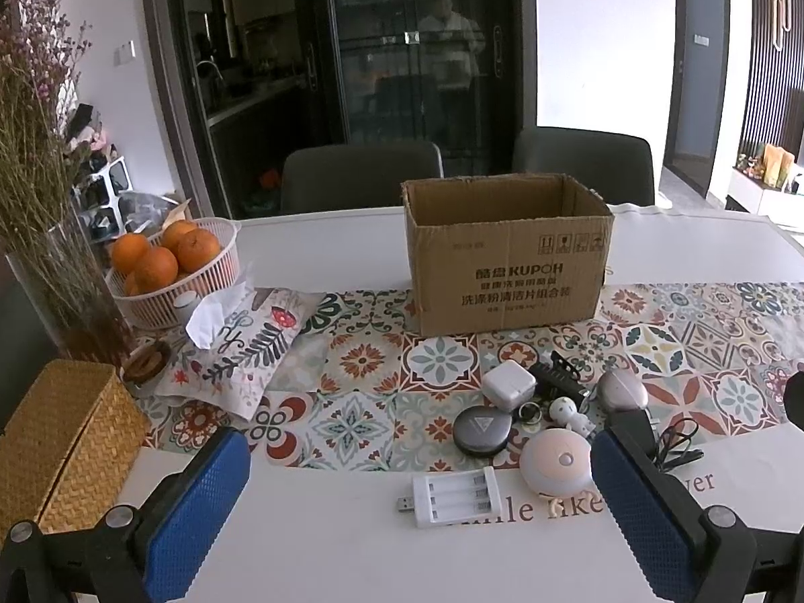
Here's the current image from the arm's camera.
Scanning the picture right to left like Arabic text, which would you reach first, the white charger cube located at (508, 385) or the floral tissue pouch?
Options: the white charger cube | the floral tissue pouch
the white charger cube
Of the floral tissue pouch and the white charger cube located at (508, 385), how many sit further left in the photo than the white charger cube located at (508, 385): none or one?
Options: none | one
one
